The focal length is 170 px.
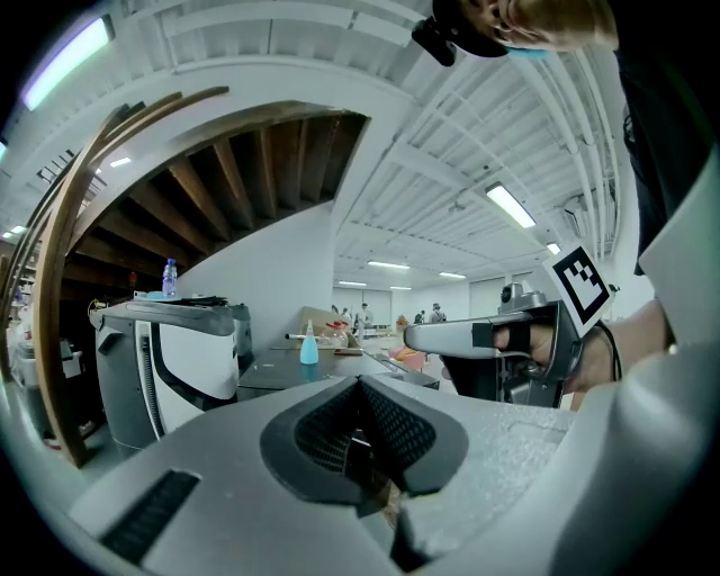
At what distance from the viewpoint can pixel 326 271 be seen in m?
2.127

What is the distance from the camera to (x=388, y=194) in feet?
6.926

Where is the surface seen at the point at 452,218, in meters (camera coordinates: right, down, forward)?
(1.539, -1.160, 2.483)

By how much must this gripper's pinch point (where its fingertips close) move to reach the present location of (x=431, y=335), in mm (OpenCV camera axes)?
(52, -14, 22)

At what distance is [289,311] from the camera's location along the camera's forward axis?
1.873 m

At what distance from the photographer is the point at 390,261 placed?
4.450m

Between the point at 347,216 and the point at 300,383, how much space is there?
86.76 inches

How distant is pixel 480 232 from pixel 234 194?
12.108 feet

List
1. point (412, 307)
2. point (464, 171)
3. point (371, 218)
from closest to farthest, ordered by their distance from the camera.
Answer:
1. point (464, 171)
2. point (371, 218)
3. point (412, 307)

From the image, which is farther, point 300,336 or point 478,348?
point 300,336

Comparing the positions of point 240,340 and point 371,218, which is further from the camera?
point 371,218

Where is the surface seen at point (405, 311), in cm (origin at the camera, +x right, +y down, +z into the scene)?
(143.5, 69.3, 516.3)

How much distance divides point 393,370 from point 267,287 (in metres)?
1.656

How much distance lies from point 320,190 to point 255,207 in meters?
0.732

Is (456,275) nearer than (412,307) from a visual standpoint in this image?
Yes

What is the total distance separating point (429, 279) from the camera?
16.037ft

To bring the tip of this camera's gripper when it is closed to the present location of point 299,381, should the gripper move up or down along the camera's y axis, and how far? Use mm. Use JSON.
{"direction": "down", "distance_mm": 272}

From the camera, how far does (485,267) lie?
4216 mm

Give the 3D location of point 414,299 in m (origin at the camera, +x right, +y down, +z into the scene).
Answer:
(1.727, 0.344, 5.178)

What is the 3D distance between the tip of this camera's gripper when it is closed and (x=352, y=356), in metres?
0.877

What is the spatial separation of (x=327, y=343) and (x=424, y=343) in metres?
1.324

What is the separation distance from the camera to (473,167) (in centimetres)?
143.0

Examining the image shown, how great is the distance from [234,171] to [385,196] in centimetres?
182.0

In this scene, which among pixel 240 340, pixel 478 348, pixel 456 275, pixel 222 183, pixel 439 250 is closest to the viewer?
pixel 478 348

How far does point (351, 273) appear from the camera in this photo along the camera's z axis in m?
4.723

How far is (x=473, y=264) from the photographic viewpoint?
14.378 feet

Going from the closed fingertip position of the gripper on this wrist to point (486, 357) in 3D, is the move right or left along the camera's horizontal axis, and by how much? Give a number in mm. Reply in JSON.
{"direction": "right", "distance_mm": 88}
